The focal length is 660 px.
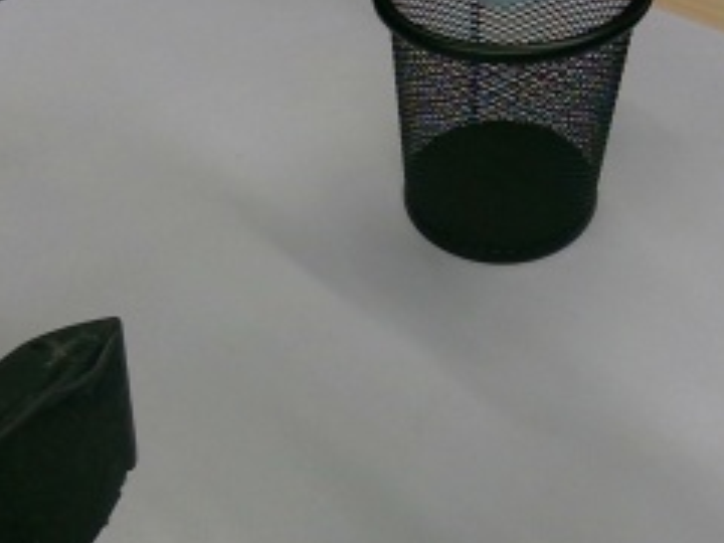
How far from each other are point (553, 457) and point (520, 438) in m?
0.01

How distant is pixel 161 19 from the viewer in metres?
0.41

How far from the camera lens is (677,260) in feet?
0.83

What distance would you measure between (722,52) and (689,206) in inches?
4.61

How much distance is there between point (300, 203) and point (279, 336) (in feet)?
0.23

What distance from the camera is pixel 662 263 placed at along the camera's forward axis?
0.827 ft

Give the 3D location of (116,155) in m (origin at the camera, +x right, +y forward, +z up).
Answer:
(-0.122, 0.334, 0.058)

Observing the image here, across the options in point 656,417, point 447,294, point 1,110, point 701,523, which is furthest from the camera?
point 1,110

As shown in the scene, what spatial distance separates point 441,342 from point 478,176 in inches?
2.43

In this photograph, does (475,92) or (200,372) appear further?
(200,372)

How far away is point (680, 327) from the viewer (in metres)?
0.23

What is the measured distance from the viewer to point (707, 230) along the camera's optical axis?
260 millimetres

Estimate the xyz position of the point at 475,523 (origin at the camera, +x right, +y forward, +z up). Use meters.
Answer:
(0.035, 0.198, -0.078)

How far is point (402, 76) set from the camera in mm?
223

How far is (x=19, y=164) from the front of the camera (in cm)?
33.7

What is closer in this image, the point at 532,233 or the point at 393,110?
the point at 532,233

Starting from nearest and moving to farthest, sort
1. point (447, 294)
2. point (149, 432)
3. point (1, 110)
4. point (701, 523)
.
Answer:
point (701, 523), point (149, 432), point (447, 294), point (1, 110)

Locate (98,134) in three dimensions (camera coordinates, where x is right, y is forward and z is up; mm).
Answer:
(-136, 346, 70)

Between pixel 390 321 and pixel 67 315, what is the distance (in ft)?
0.43

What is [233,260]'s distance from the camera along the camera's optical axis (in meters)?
0.28

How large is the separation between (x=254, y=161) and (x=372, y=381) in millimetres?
136

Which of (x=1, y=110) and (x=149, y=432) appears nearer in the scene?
(x=149, y=432)

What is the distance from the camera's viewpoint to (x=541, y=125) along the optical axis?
20.9 cm
